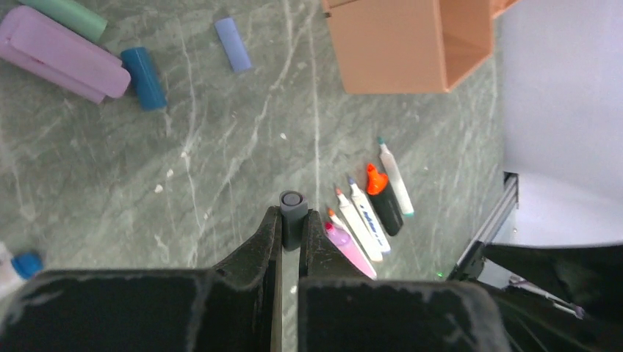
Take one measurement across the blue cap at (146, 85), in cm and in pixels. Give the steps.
True size ≈ 3.1 cm
Endpoints: (132, 48), (155, 109)
Apparent size = √((155 - 132)² + (109 - 48)²) = 65 px
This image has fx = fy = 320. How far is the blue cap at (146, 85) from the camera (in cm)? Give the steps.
Distance from the camera = focal length · true size / apparent size = 320 · 3.1 / 65 = 15.3 cm
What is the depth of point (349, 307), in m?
0.03
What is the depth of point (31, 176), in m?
0.14
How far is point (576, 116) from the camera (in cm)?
51.6
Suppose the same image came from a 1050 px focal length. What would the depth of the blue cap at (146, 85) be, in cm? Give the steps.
Distance from the camera = focal length · true size / apparent size = 1050 · 3.1 / 65 = 50.1 cm
